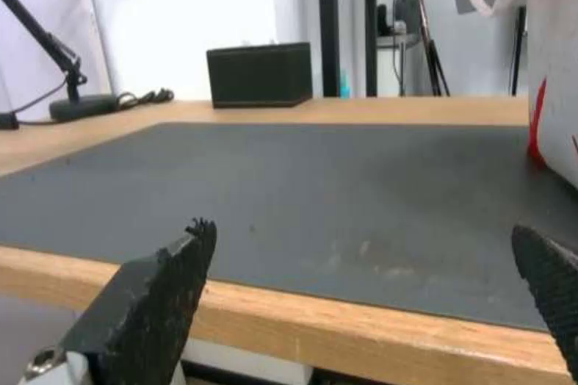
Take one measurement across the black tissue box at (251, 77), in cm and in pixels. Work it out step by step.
True size: about 22.7 cm
Opposite edges: (210, 80), (311, 73)
Size in the image = sqrt((311 - 210)^2 + (80 - 73)^2) = 101 px
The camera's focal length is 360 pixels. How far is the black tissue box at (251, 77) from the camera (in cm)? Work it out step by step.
Depth = focal length * true size / size in the image = 360 * 22.7 / 101 = 80.9 cm
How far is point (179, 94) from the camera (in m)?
0.980
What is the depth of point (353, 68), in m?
1.270
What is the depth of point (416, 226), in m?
0.290
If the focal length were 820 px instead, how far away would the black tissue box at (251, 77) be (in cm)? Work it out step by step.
Depth = focal length * true size / size in the image = 820 * 22.7 / 101 = 184.3 cm
